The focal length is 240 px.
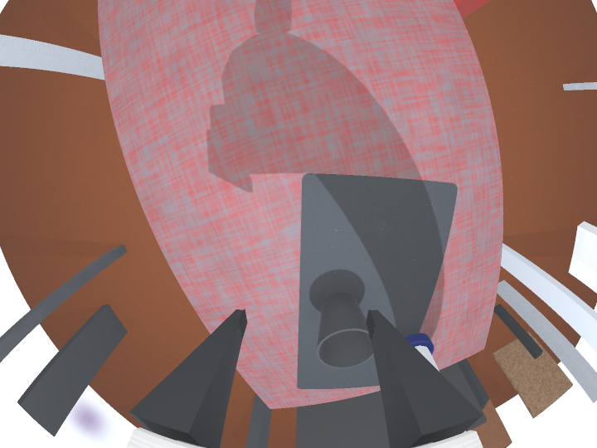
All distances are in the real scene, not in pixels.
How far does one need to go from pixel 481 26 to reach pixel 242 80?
172.1cm

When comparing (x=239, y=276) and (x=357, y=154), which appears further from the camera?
(x=239, y=276)

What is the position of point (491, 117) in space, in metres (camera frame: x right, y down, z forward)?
(0.274, -0.151, 0.239)

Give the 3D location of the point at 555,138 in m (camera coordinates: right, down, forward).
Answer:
(2.002, -0.661, 0.996)

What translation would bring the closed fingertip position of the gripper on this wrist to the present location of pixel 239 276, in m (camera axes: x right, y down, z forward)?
(-0.089, 0.010, 0.171)

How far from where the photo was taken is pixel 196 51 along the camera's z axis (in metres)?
0.228

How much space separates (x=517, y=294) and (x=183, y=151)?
6.773ft

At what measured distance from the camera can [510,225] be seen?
123.7 cm

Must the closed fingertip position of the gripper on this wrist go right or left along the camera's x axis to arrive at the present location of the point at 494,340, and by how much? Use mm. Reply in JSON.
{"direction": "right", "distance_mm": 1939}

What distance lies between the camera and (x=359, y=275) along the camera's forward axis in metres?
0.318

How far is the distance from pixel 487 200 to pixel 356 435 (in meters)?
0.679

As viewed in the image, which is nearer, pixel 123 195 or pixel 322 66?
pixel 322 66

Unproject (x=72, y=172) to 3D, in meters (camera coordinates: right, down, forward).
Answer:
(-1.670, -0.383, 1.185)

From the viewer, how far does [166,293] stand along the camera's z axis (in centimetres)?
146.2

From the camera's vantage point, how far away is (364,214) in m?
0.290

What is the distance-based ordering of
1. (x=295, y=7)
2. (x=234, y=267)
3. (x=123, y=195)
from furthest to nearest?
(x=123, y=195) → (x=234, y=267) → (x=295, y=7)

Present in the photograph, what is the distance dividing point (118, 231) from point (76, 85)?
1152 millimetres

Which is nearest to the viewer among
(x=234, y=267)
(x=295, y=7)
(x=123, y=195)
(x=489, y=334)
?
(x=295, y=7)

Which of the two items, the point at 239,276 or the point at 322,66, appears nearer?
the point at 322,66

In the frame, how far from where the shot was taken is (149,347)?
1.688 metres

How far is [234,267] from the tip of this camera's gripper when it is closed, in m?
0.191

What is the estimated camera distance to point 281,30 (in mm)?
220

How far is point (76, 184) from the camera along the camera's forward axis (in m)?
1.215

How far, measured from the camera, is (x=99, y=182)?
3.971 ft

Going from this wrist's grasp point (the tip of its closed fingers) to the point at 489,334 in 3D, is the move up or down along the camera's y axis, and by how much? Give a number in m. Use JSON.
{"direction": "down", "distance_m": 0.977}

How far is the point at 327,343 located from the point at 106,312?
7.052 ft

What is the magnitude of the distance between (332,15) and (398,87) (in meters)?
0.121
